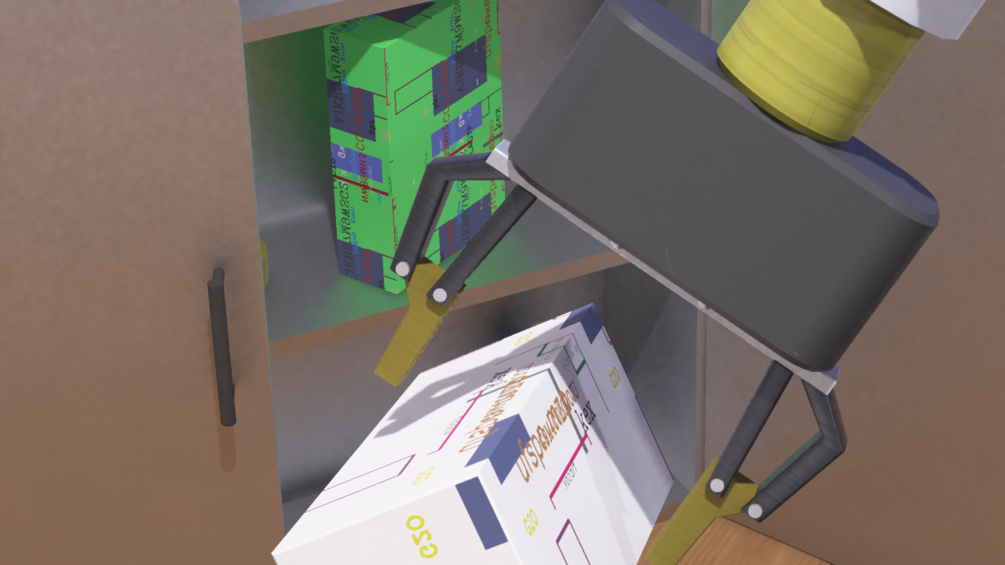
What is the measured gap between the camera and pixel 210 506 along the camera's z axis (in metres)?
2.004

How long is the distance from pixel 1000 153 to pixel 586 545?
123.7 cm

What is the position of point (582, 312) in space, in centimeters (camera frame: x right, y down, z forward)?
(2.9, 1.1, 99.8)

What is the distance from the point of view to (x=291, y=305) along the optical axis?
2.197m

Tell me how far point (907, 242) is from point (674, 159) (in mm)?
77

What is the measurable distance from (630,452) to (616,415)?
14mm

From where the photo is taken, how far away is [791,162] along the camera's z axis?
0.855m

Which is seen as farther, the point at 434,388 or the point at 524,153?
the point at 434,388

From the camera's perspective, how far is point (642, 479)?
3.214 feet

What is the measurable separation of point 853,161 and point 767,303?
0.052 meters

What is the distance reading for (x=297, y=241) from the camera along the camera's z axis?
2282mm

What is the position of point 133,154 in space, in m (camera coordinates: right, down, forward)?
(-0.248, -0.086, 1.849)

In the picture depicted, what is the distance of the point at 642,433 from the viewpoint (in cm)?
100.3

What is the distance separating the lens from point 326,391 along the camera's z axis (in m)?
2.421

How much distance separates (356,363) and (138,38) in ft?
2.193

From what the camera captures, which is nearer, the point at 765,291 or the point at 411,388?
the point at 765,291

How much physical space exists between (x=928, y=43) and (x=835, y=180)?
48.60 inches

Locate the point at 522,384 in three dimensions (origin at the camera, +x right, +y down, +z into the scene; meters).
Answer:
(0.007, 0.034, 0.919)

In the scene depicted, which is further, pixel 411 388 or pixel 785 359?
pixel 411 388

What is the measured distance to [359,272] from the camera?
2.221 m

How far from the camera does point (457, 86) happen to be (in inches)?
86.18
